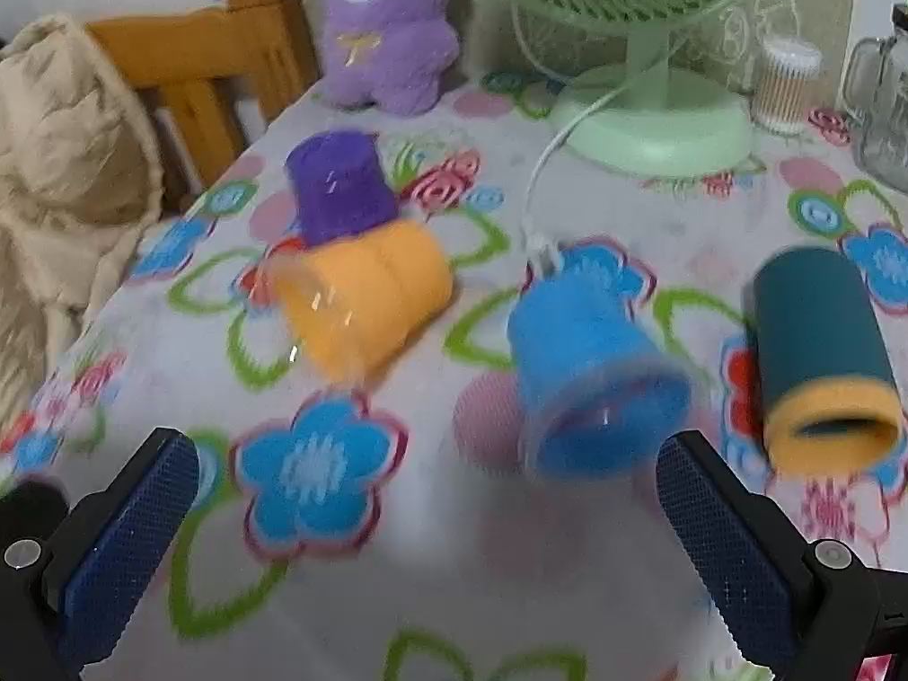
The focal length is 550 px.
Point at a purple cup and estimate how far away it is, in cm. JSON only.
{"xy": [342, 195], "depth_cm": 30.2}
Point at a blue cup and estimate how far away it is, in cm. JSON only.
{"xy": [562, 341], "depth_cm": 20.8}
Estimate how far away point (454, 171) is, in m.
0.414
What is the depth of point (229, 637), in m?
0.189
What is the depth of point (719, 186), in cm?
35.7
